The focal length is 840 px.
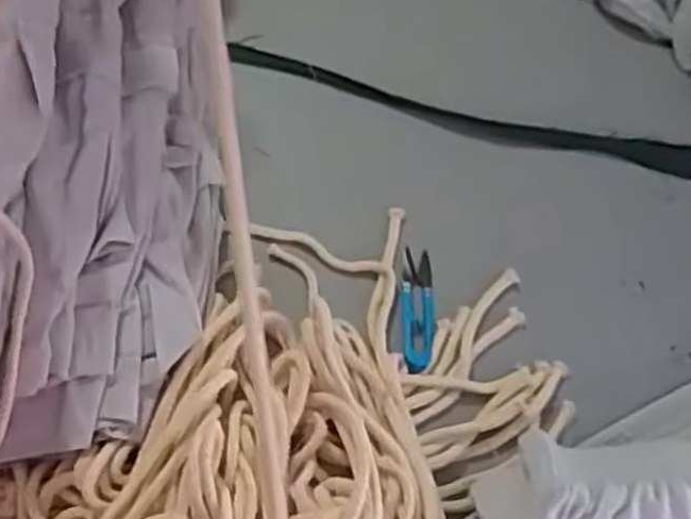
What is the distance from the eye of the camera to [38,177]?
477 mm

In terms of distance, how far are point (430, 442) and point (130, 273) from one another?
219 millimetres

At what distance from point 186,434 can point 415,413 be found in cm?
15.9

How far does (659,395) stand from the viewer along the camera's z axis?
601 mm

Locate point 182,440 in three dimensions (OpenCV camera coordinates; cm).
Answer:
(-9.5, 10.6, 48.0)

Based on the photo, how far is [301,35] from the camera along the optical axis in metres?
0.72

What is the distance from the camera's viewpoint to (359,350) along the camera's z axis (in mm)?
553

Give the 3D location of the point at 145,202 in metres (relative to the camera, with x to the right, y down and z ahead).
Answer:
(-0.128, -0.036, 0.529)

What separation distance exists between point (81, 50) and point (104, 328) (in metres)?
0.17

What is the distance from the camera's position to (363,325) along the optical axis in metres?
0.59

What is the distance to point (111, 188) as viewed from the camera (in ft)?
1.64

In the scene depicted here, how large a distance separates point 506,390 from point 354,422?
0.420 ft

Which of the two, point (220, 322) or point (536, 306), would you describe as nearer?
point (220, 322)

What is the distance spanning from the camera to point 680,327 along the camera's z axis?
2.090 feet

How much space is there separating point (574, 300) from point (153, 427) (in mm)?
324

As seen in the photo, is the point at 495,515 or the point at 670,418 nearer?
the point at 495,515

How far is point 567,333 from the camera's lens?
616 mm

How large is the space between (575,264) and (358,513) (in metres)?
0.29

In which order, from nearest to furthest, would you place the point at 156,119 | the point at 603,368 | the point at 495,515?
1. the point at 495,515
2. the point at 156,119
3. the point at 603,368

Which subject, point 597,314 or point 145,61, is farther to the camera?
point 597,314

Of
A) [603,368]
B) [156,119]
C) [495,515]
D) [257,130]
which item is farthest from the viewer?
[257,130]

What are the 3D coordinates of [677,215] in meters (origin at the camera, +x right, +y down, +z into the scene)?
(0.257, -0.033, 0.687)

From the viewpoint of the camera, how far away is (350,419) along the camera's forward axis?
0.50 m
